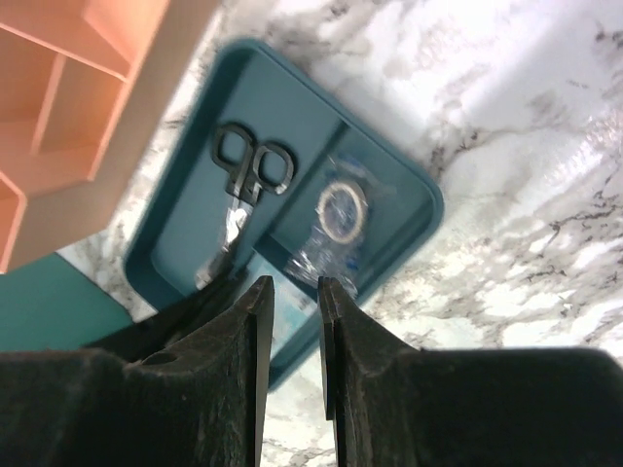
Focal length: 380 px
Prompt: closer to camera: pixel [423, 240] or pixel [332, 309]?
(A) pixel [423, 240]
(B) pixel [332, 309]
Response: B

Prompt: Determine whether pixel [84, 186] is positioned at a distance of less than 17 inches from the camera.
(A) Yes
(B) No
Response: A

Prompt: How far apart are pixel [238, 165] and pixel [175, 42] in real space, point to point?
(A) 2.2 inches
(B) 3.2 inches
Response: B

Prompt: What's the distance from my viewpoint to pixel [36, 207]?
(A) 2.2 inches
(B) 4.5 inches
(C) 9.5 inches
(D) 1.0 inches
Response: C

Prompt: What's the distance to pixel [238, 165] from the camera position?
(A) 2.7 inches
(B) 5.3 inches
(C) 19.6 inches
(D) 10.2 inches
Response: D

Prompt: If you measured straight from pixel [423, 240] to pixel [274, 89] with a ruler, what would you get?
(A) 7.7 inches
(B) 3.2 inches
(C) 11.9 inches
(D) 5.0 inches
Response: D

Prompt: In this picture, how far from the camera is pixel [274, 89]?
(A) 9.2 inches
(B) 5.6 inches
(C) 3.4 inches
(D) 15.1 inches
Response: A

